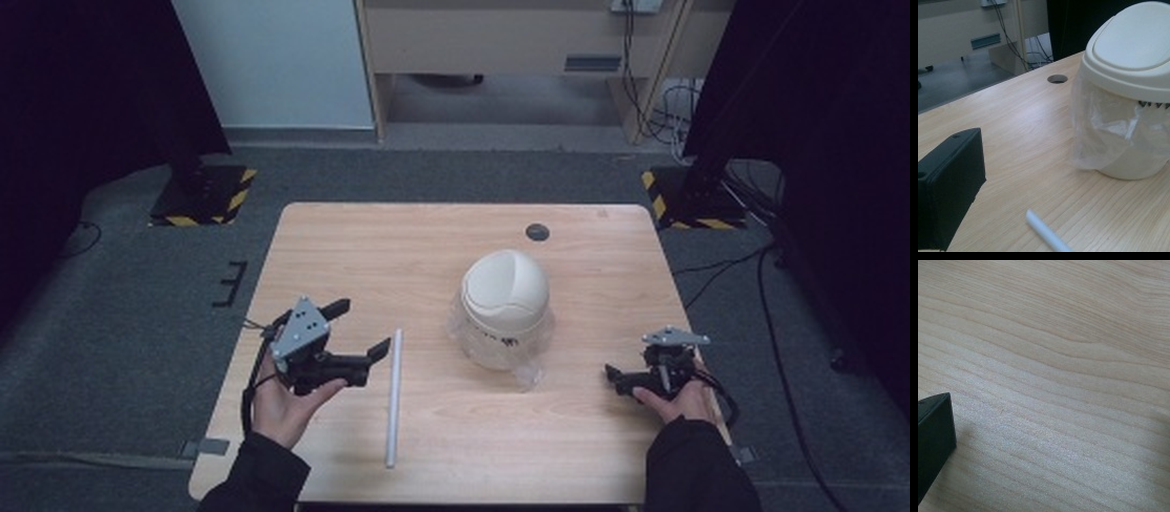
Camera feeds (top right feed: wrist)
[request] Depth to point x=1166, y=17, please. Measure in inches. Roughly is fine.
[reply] 8 in
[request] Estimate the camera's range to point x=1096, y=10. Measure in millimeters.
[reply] 1252 mm
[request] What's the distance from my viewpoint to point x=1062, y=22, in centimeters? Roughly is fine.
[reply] 144 cm
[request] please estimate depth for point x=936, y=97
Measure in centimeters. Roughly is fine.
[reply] 170 cm
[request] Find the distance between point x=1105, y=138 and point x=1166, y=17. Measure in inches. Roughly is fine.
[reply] 5 in
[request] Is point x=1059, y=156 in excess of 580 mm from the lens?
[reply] no
